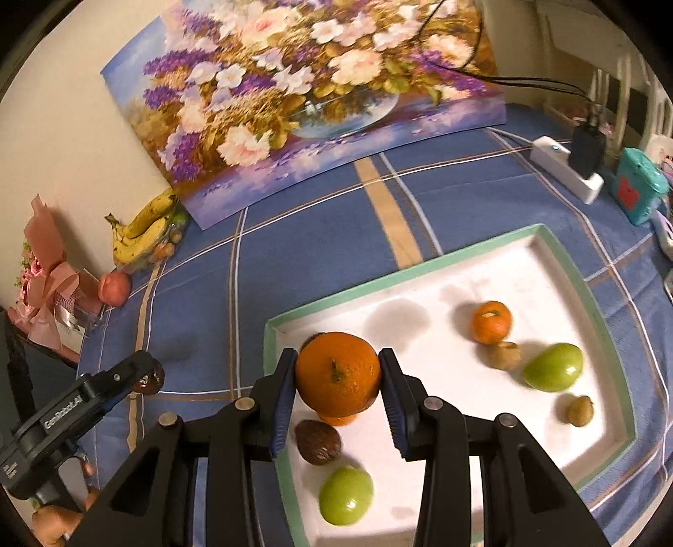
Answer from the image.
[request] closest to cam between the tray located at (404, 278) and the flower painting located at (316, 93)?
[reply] The tray
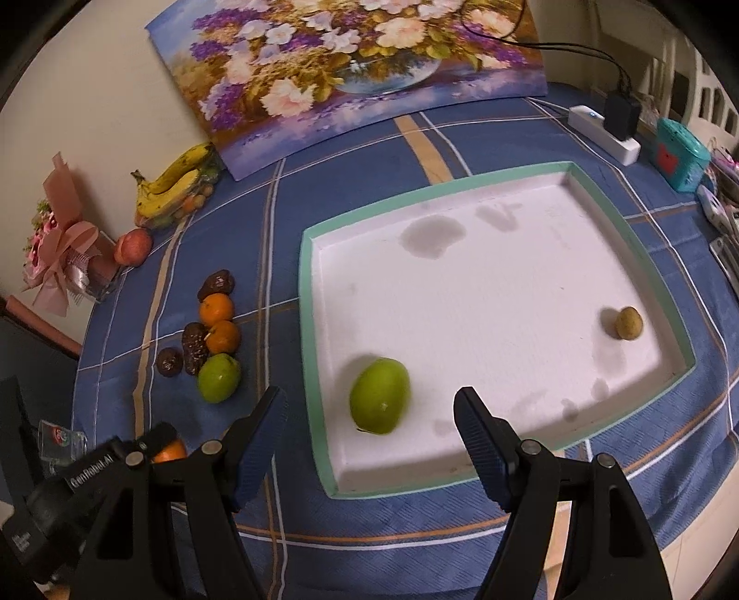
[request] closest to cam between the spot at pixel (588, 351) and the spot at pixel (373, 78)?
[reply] The spot at pixel (588, 351)
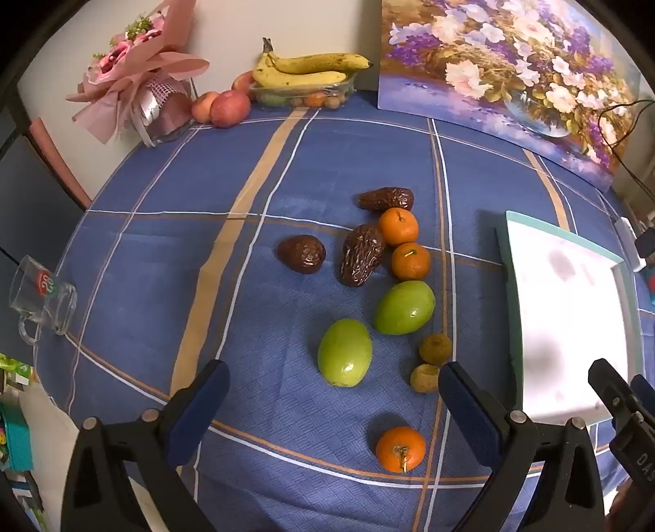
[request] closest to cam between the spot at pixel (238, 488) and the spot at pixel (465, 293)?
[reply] The spot at pixel (238, 488)
